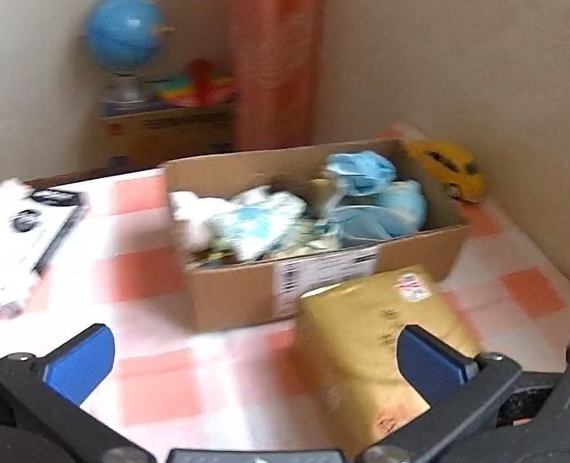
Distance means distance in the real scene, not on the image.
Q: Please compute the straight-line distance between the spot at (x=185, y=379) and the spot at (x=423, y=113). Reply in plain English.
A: I get 475 millimetres.
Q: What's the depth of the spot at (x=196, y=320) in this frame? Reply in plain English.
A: About 300 millimetres from the camera.
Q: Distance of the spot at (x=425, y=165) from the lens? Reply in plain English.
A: About 489 millimetres.
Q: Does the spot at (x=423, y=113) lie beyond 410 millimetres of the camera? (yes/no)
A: yes
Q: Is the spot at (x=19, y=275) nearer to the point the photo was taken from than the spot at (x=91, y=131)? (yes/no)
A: yes
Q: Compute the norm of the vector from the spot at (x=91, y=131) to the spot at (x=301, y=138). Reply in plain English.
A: It's about 642 millimetres.
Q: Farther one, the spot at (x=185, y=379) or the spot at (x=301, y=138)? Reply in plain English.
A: I think the spot at (x=301, y=138).
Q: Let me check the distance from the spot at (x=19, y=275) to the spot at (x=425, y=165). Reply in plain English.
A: ~432 millimetres
